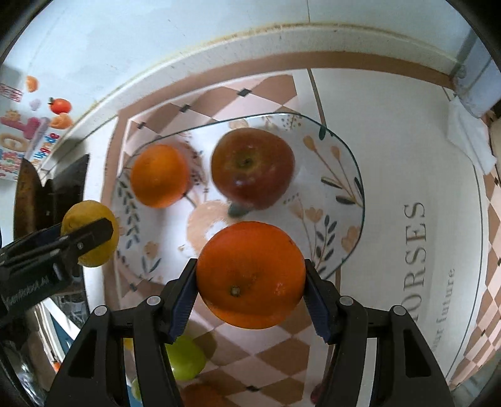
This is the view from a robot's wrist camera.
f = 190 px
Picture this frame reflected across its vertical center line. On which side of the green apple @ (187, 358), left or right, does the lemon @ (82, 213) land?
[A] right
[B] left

A

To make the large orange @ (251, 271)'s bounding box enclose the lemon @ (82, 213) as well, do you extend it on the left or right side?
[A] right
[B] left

B

